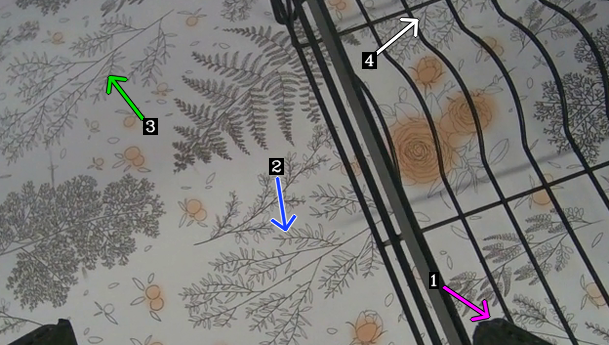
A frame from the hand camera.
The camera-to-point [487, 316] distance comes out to 256 millimeters.
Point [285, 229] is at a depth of 271 millimeters.
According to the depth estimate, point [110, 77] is 301 millimeters from the camera.
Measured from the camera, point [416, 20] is 306 millimeters away.
